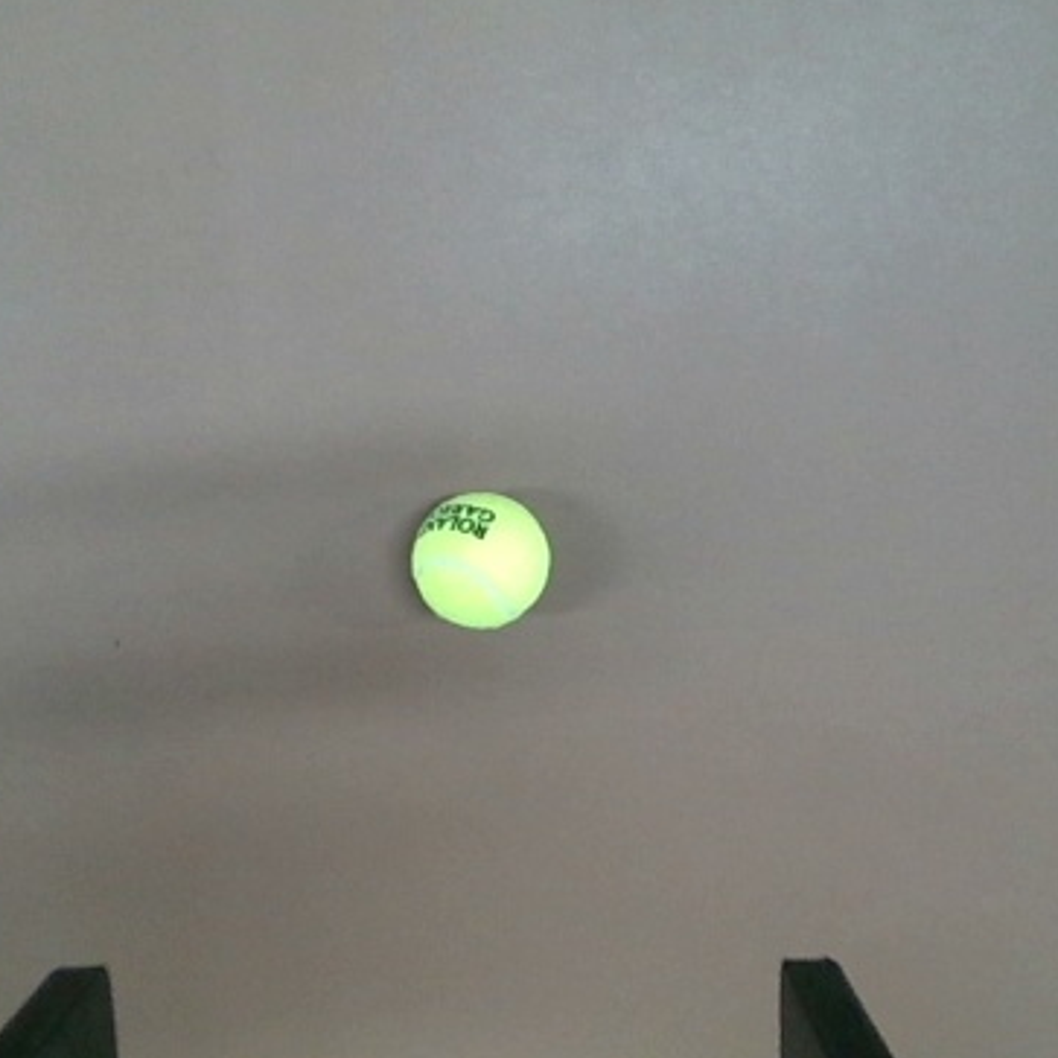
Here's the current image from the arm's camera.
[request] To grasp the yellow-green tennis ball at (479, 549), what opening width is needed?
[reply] 2.6 inches
